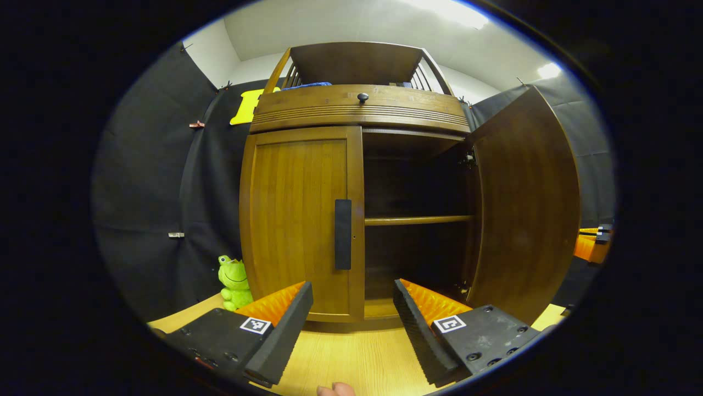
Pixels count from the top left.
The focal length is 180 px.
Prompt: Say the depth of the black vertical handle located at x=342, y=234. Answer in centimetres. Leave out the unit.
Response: 32.4

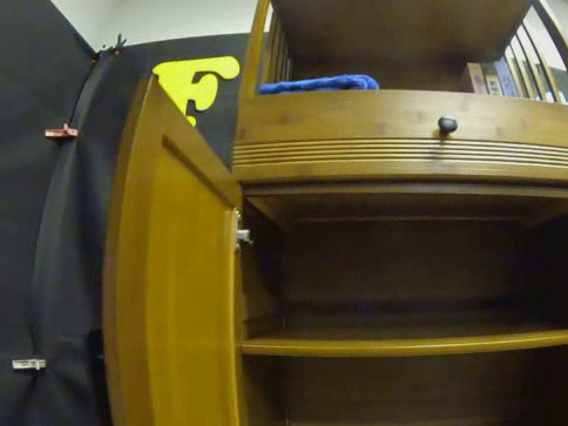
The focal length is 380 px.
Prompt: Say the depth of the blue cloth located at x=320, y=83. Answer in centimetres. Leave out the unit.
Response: 58.6

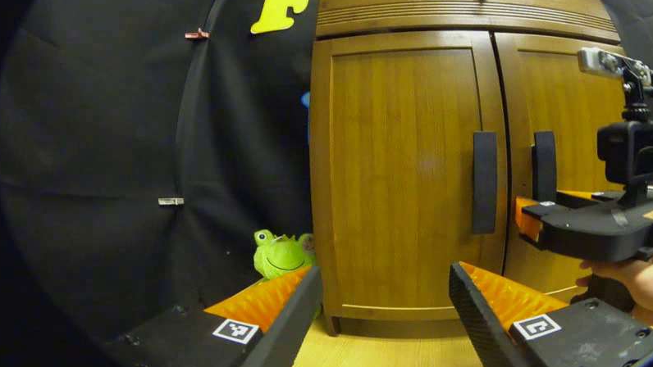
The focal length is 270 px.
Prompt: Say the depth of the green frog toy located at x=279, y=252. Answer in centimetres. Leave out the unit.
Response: 54.2

